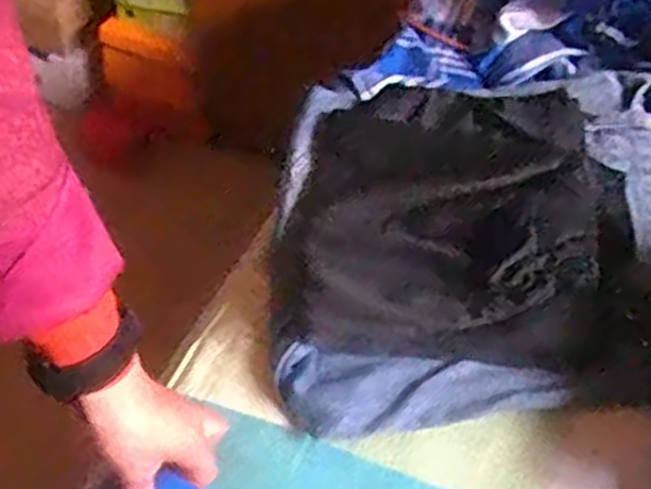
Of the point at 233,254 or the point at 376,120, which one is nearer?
the point at 376,120

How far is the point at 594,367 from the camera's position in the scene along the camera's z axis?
62.2 centimetres

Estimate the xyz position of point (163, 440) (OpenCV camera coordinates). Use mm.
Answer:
(-97, 118, 503)

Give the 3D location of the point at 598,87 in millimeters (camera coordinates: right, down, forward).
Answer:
(261, -150, 819)

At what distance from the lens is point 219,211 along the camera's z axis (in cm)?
161.9

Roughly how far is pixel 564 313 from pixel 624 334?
0.045 metres

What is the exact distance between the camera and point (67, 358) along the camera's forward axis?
1.441ft

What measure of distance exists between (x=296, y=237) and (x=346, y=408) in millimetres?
160

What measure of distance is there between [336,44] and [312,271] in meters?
0.715

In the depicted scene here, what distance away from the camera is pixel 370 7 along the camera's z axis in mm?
1242

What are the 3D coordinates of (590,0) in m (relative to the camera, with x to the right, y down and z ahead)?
(0.269, -0.248, 0.870)

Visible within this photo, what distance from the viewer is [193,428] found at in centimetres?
53.6

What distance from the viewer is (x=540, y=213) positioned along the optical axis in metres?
0.690

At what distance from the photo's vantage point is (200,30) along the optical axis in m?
1.419

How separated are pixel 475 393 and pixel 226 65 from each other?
3.092ft

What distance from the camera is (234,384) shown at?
0.643m

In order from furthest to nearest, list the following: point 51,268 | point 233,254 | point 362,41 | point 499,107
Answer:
1. point 233,254
2. point 362,41
3. point 499,107
4. point 51,268

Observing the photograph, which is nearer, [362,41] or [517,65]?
[517,65]

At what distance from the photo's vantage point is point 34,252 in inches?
15.90

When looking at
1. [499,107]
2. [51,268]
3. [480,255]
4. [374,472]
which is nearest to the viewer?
[51,268]

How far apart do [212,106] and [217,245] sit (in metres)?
0.279

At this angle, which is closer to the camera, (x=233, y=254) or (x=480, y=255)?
(x=480, y=255)

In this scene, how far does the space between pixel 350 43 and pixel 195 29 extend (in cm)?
29.7
